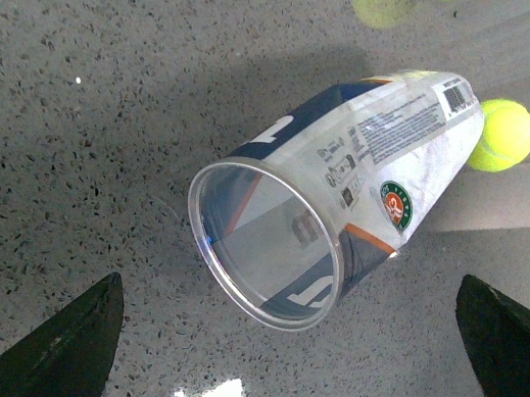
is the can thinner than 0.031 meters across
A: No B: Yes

A

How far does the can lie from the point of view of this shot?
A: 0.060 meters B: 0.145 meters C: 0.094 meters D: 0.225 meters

B

